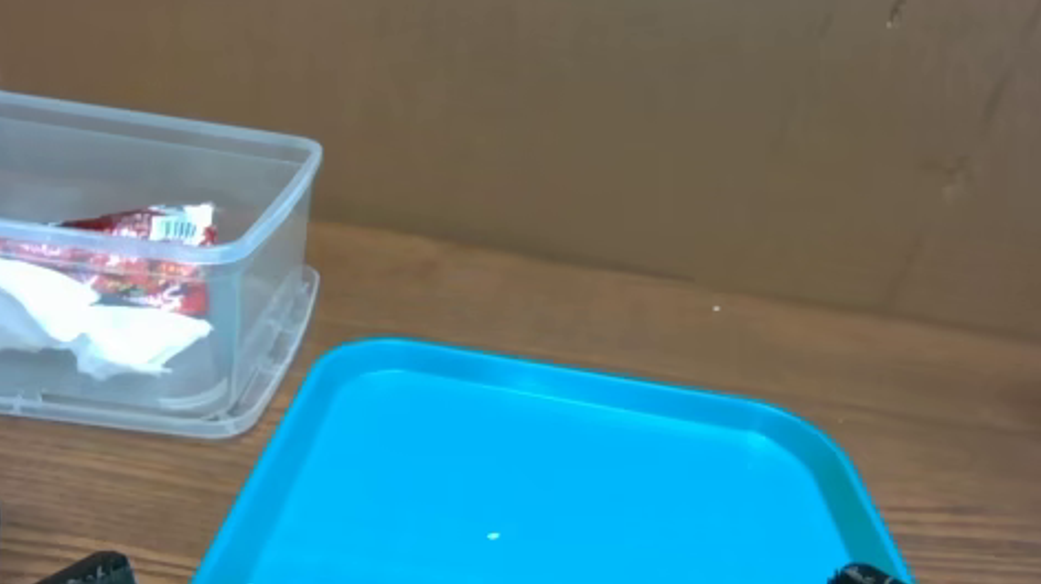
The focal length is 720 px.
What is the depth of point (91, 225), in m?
0.442
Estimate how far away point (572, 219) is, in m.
0.595
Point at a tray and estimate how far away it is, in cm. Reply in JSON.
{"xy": [534, 545], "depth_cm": 32.7}
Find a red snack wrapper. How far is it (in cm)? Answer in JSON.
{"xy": [137, 280], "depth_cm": 32.0}
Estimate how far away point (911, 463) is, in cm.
43.2
